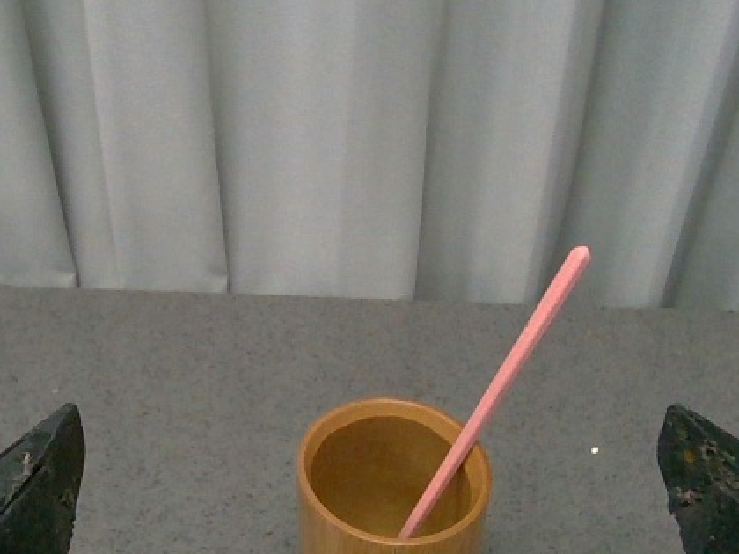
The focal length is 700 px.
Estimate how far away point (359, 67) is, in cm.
52.5
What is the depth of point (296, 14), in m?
0.522
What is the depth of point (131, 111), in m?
0.541
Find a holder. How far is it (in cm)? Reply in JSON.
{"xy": [391, 547], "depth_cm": 26.8}
